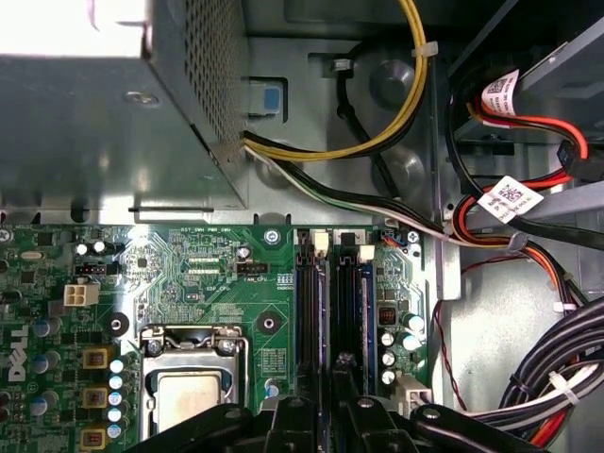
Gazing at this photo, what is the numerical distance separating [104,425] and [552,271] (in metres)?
0.217

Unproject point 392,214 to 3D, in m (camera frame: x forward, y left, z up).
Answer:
(0.187, -0.046, 0.008)

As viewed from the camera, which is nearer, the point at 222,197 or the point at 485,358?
the point at 222,197

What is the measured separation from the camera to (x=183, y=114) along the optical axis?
72 mm

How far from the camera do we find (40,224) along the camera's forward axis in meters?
0.186

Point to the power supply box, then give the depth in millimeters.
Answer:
(104, 113), 70 millimeters

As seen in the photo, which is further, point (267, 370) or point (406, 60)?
point (406, 60)

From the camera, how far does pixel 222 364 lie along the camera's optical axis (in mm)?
180

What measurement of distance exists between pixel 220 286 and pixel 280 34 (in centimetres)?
14.4

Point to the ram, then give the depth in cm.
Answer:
(323, 301), 16.9 cm

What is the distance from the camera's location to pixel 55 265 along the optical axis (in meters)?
0.185

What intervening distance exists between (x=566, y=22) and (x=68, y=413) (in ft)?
0.853

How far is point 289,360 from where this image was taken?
7.34 inches

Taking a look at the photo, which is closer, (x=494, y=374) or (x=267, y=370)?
(x=267, y=370)

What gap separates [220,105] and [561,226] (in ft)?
0.405

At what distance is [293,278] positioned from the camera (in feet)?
0.624

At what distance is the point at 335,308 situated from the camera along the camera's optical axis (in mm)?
171

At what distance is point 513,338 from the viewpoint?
21.0 centimetres

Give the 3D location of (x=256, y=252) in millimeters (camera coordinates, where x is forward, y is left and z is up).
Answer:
(191, 23, -11)
